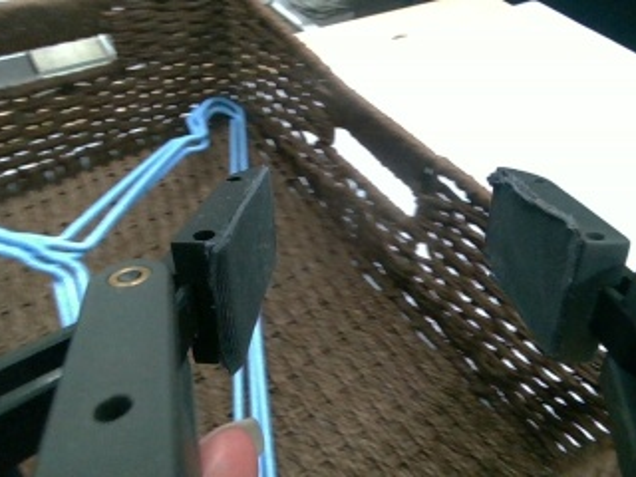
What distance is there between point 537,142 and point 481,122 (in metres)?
0.06

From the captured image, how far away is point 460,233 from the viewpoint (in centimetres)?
21.6

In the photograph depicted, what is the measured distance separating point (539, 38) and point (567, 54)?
45 millimetres

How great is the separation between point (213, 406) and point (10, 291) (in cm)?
14.6

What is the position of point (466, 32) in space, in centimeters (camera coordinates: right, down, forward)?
(19.5, -27.1, 55.0)

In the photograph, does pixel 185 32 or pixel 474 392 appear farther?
pixel 185 32

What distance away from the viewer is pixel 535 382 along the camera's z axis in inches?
8.11

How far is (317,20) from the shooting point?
6.167 feet

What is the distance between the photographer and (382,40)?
1.838 ft

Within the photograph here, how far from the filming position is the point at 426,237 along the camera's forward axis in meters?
0.24

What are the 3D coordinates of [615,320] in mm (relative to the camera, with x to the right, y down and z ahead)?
(54, 15, 74)

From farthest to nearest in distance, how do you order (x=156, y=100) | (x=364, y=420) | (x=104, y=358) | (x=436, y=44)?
(x=436, y=44) > (x=156, y=100) > (x=364, y=420) > (x=104, y=358)

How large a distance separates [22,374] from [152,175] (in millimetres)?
235

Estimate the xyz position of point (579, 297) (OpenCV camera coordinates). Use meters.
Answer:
(0.051, 0.011, 0.080)

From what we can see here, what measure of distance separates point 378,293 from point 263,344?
0.268 feet

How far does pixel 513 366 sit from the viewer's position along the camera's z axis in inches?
8.47

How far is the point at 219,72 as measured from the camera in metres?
0.37

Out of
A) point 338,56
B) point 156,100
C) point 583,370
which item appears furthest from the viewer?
point 338,56

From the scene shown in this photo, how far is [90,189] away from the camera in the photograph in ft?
1.07

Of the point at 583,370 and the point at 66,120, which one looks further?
the point at 66,120

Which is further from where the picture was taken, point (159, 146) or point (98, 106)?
point (159, 146)

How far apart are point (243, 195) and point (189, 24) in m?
0.29

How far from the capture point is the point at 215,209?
3.61 inches
